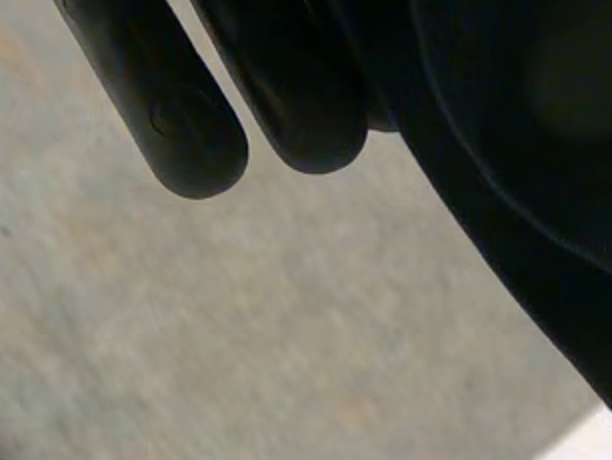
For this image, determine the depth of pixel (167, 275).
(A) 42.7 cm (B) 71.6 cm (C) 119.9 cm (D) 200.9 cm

B

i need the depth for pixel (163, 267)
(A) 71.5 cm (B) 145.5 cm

A

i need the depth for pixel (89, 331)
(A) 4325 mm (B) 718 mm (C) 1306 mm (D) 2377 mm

B

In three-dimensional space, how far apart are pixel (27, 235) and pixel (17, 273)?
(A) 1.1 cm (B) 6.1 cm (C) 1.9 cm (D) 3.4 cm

D

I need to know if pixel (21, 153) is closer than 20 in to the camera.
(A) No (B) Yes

A

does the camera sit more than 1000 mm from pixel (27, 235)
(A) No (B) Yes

A

